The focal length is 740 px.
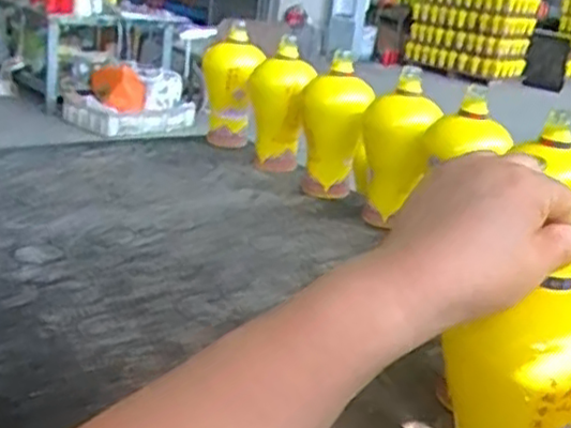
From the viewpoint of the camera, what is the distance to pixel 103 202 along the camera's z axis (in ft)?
2.927

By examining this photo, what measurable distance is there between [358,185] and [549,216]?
0.660 m

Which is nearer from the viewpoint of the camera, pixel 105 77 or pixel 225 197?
pixel 225 197

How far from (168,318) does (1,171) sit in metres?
0.330

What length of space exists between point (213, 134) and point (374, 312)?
0.843 m

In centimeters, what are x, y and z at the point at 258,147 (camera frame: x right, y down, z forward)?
(-4.1, -10.3, 115.2)

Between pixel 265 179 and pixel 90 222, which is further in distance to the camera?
pixel 265 179

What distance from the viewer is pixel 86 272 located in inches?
28.94

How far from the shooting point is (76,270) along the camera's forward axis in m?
0.737

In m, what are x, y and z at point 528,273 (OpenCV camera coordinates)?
(0.121, 0.030, 0.366)

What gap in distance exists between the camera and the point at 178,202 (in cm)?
92.3

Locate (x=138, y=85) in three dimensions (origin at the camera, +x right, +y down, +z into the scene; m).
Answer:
(-0.506, -0.446, 2.593)

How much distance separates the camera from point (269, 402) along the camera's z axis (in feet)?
1.069

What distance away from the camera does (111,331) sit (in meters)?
0.661

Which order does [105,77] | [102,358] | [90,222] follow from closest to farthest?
[102,358] < [90,222] < [105,77]

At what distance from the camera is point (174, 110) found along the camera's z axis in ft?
9.261

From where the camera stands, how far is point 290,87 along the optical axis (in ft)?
3.523

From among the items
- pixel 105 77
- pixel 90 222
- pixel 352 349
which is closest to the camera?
pixel 352 349

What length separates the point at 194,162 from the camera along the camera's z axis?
3.397 feet

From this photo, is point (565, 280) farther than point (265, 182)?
No

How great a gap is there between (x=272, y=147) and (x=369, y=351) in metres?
0.815

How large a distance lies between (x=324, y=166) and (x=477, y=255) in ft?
2.295

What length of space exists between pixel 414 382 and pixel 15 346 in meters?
0.334
